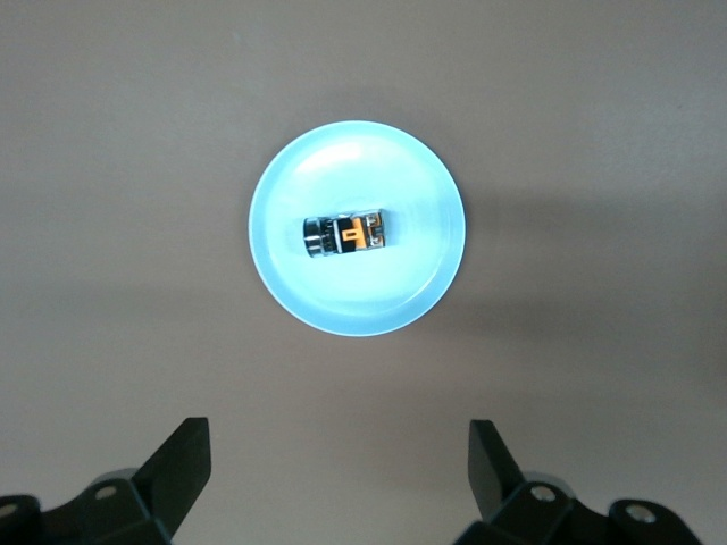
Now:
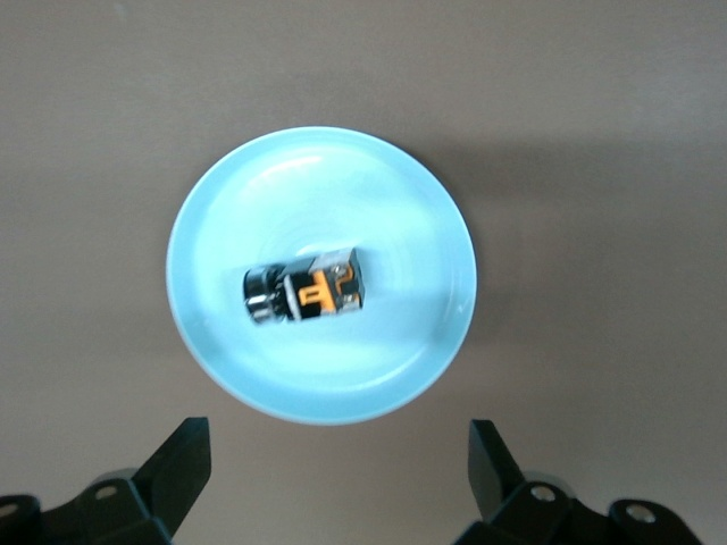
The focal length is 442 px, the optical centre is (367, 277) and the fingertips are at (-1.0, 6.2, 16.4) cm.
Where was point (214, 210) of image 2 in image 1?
[283, 177]
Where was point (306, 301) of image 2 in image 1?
[346, 239]
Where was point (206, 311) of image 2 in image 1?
[273, 249]
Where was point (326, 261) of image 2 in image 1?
[362, 213]
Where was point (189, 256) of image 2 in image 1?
[264, 207]
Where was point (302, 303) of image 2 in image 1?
[344, 240]
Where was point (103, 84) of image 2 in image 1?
[217, 85]
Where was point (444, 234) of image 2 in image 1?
[444, 201]
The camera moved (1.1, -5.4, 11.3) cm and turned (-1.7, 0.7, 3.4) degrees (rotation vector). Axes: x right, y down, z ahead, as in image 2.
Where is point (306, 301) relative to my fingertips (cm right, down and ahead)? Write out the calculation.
In image 1: (346, 239)
Lens distortion: small
Corrected for the turn = (346, 239) rotated by (1.7, -0.7, -3.4) degrees = (338, 227)
Shift in y = 227 - 301 = -74 px
Pixels from centre = 227 - 277 = -50 px
Depth = (focal length * move down - pixels from centre * move ahead) / shift = (442 * (-5.4) - (-50) * 11.3) / (-74) = (-2386.8 - (-565)) / (-74) = -1821.8 / (-74) = 24.6 cm
Right of the camera = (x - centre x) * depth / focal length = (306 - 367) * 24.6 / 442 = -3.4 cm
Down from the camera = (y - centre y) * depth / focal length = (301 - 277) * 24.6 / 442 = 1.3 cm
From the fingertips = (right, down, depth) - fingertips = (-3.4, 1.3, 24.6) - (-1.0, 6.2, 16.4) = (-2.4, -4.9, 8.2) cm
Between the fingers? no
